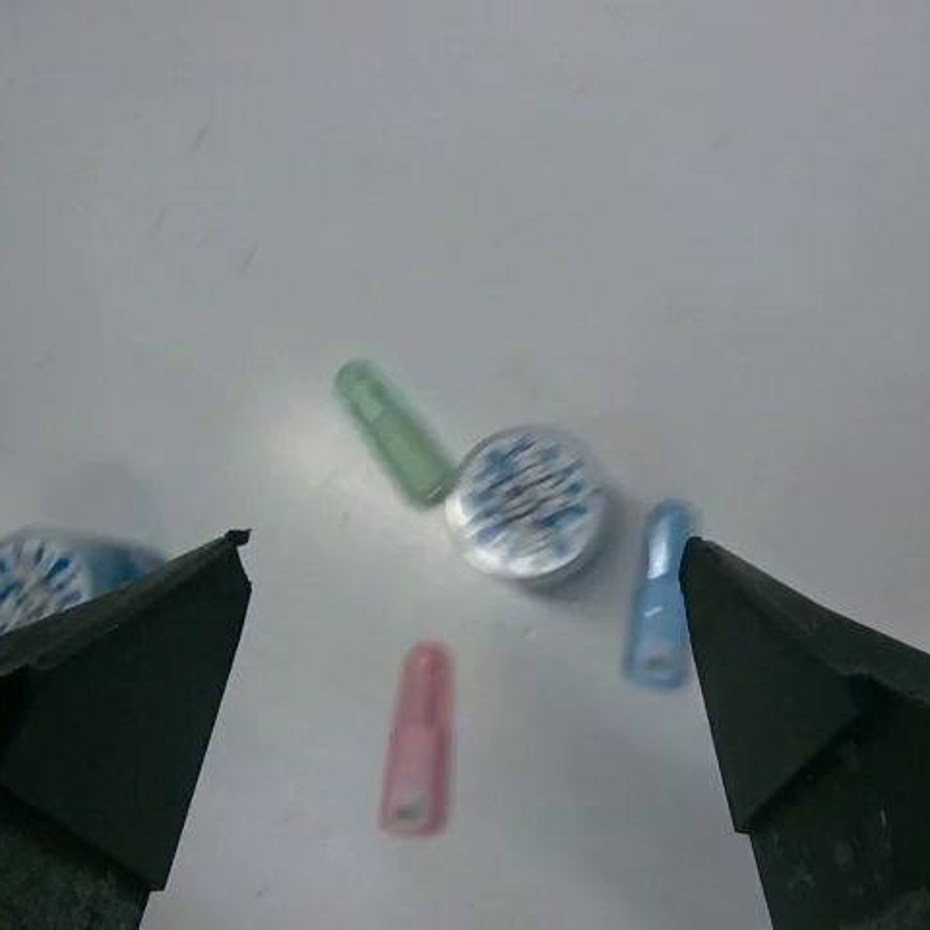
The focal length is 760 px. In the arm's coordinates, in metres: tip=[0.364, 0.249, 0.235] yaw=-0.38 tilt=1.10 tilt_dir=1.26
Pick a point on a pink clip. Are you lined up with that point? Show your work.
Pink clip: pixel (411, 805)
Where the gripper would land if lowered straight down: (553, 603)
Gap right in the picture: about -0.064 m
Gap up in the picture: about -0.090 m
Picture right, in the arm's axes = (cos(yaw), sin(yaw)) = (cos(-0.38), sin(-0.38)) = (0.929, -0.371)
Picture up, in the arm's axes = (-sin(yaw), cos(yaw)) = (0.371, 0.929)
Move = gap right * picture right + gap up * picture up = -0.064 * (0.929, -0.371) + (-0.090) * (0.371, 0.929) = (-0.093, -0.060) m
New position = tip + move = (0.364, 0.249) + (-0.093, -0.060) = (0.271, 0.189) m
Length of the move = sqrt((-0.093)^2 + (-0.060)^2) = 0.111 m
Lined up (within 0.02 m)? 0.111 >= 0.02, so no
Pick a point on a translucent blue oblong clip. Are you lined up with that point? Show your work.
Translucent blue oblong clip: pixel (657, 638)
Where the gripper would land if lowered straight down: (553, 603)
Gap right in the picture: about 0.047 m
Gap up in the picture: about -0.017 m
Picture right, in the arm's axes = (cos(yaw), sin(yaw)) = (cos(-0.38), sin(-0.38)) = (0.929, -0.371)
Picture up, in the arm's axes = (-sin(yaw), cos(yaw)) = (0.371, 0.929)
Move = gap right * picture right + gap up * picture up = 0.047 * (0.929, -0.371) + (-0.017) * (0.371, 0.929) = (0.037, -0.033) m
New position = tip + move = (0.364, 0.249) + (0.037, -0.033) = (0.401, 0.216) m
Length of the move = sqrt(0.037^2 + (-0.033)^2) = 0.050 m
Lined up (within 0.02 m)? 0.050 >= 0.02, so no
